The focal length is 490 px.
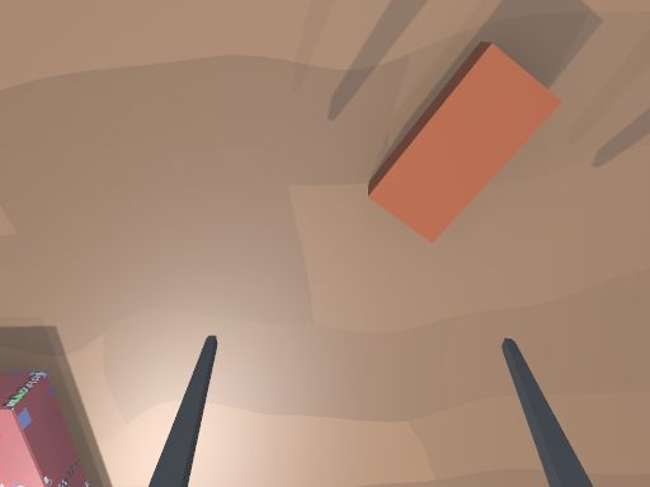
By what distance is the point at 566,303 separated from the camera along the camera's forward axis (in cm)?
19.0

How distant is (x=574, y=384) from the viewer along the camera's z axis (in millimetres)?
205

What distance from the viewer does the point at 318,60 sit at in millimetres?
162

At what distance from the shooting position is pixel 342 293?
19.8 centimetres

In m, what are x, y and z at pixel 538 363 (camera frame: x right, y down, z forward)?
(0.089, 0.050, 0.202)

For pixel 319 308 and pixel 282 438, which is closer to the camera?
pixel 319 308

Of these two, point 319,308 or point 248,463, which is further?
point 248,463

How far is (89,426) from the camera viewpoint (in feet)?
0.796

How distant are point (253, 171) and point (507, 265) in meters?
0.102

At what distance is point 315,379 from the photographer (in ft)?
0.712

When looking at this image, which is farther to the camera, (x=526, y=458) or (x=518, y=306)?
(x=526, y=458)

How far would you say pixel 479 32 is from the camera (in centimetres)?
15.4

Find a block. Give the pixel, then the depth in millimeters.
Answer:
[461,141], 152 millimeters

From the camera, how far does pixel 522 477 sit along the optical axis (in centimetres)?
22.8

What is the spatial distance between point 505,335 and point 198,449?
0.516 ft

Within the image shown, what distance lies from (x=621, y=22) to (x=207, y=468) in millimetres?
256

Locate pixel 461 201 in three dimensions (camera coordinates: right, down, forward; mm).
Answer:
(45, -14, 160)

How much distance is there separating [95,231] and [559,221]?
0.587 ft
